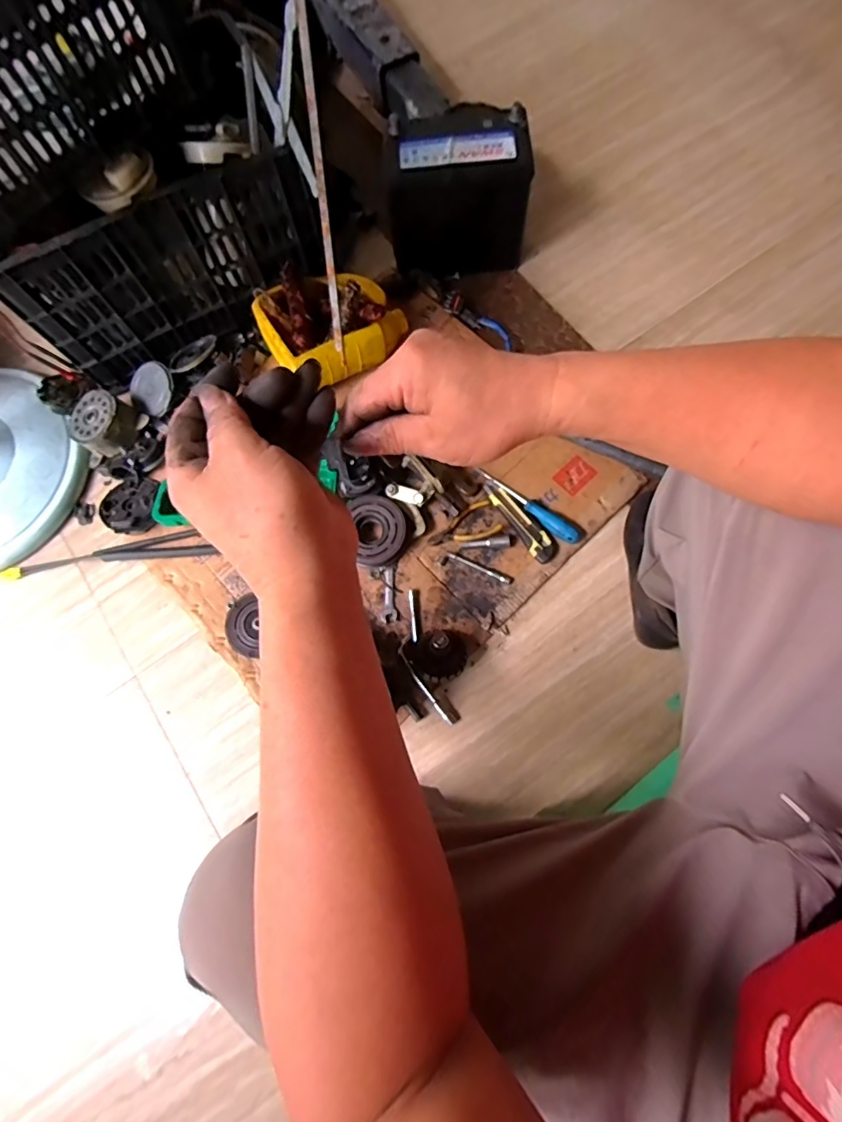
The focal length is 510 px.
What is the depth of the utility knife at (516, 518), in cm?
81.7
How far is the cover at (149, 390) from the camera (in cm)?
91.1
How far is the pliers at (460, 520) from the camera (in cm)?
81.8
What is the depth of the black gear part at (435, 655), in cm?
74.4
